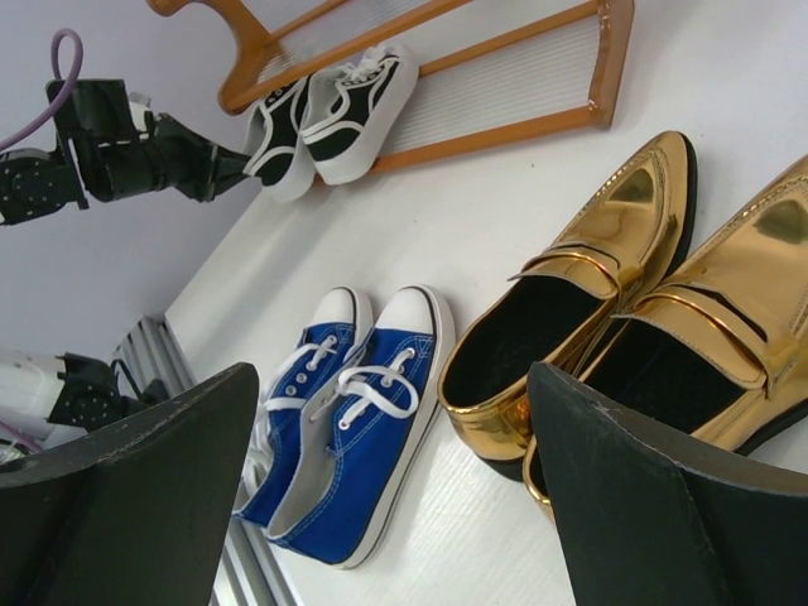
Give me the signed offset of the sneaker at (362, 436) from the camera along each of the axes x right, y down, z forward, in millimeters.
[-33, 105, 405]
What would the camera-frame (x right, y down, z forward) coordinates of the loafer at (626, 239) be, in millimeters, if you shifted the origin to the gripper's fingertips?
[160, -68, 196]
